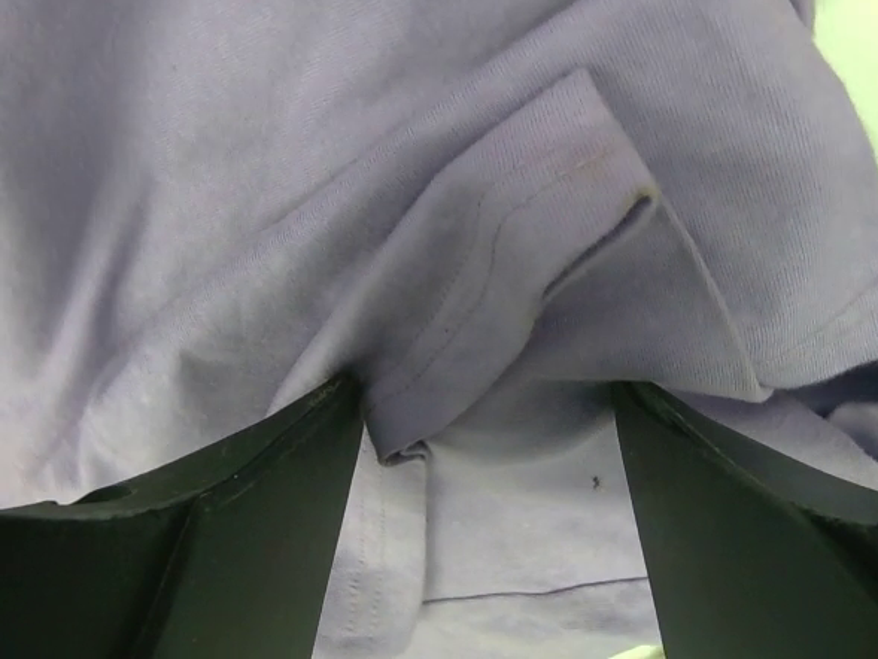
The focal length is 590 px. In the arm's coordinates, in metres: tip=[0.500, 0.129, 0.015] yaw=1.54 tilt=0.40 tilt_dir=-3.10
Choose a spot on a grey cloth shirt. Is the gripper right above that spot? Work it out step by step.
Grey cloth shirt: pixel (495, 178)
Where the gripper would land: (483, 380)
Gap right in the image ~ 0.002 m
Gap up in the image ~ 0.053 m
Image right, in the arm's axes = (cos(yaw), sin(yaw)) = (cos(1.54), sin(1.54)) = (0.031, 1.000)
Image up, in the arm's axes = (-sin(yaw), cos(yaw)) = (-1.000, 0.031)
Move = gap right * image right + gap up * image up = 0.002 * (0.031, 1.000) + 0.053 * (-1.000, 0.031) = (-0.053, 0.004) m
Goal = tip + move = (0.500, 0.129) + (-0.053, 0.004) = (0.447, 0.133) m
Distance to move = sqrt((-0.053)**2 + 0.004**2) = 0.053 m
Lined up (within 0.02 m)? 0.053 >= 0.02, so no
